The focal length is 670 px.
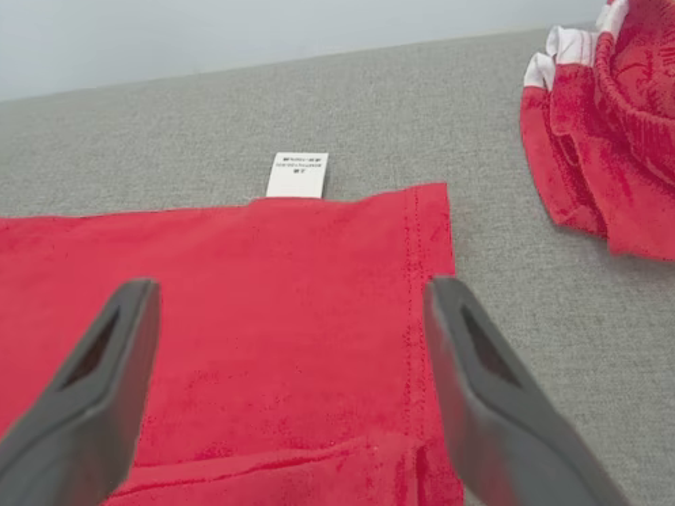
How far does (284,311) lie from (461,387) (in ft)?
0.55

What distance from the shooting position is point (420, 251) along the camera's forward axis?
0.851ft

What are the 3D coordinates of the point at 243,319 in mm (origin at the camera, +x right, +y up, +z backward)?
(-35, -25, -251)

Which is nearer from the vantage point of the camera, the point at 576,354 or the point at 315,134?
the point at 576,354

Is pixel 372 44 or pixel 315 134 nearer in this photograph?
pixel 315 134

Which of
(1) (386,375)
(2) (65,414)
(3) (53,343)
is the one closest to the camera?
(2) (65,414)

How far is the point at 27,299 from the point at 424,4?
0.42 metres

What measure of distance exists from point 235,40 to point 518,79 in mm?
316

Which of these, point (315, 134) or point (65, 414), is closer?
point (65, 414)

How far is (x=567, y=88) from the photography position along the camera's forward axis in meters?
0.31

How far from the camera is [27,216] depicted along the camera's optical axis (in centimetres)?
31.2

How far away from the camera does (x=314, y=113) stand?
0.37 metres

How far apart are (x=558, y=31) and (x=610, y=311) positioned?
0.482ft

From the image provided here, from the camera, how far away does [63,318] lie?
0.866 ft

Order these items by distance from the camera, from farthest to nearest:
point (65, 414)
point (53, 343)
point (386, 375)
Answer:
1. point (53, 343)
2. point (386, 375)
3. point (65, 414)

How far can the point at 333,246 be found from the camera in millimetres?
272

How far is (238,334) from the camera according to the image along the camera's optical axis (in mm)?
247

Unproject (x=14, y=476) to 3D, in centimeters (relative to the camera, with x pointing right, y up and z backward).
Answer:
(-3.5, -2.4, -7.1)

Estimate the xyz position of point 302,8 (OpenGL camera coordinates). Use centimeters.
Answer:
(-3.1, 21.3, -57.4)

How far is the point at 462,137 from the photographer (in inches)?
12.78

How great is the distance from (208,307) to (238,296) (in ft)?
0.04

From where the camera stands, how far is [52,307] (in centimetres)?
26.9
